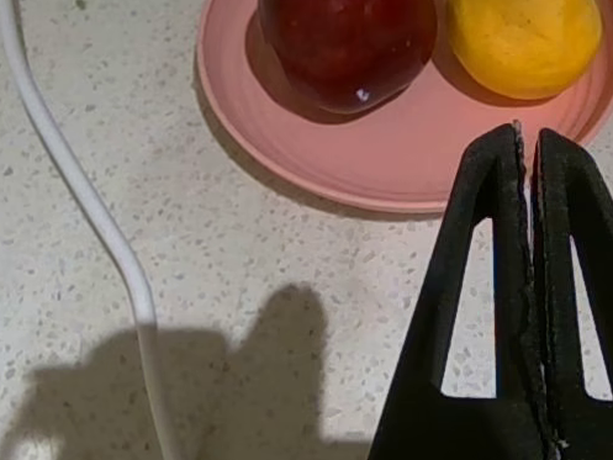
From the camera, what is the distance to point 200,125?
36.1cm

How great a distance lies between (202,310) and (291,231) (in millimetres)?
46

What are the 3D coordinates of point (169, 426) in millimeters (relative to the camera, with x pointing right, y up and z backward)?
(-46, -68, -292)

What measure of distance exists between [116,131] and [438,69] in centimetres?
14.4

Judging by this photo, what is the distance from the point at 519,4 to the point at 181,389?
196 mm

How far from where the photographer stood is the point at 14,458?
299 millimetres

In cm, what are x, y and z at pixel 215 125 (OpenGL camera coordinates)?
(-3.9, 4.6, -36.0)

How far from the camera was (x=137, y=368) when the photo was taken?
1.017ft

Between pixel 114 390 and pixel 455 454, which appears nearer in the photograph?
pixel 455 454

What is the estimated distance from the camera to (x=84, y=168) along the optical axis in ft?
1.17

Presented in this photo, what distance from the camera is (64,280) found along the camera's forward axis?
0.33 metres

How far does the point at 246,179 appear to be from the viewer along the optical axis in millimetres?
345

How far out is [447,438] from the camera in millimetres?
81

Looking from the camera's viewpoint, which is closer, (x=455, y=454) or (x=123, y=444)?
(x=455, y=454)

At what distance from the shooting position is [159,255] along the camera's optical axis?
332 millimetres

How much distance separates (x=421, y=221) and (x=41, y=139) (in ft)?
0.55

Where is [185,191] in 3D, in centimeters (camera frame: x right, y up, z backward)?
(-4.9, 1.6, -34.6)

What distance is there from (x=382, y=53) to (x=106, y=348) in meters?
0.15

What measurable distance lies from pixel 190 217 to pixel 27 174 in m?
0.07

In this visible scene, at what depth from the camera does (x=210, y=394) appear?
0.988 feet
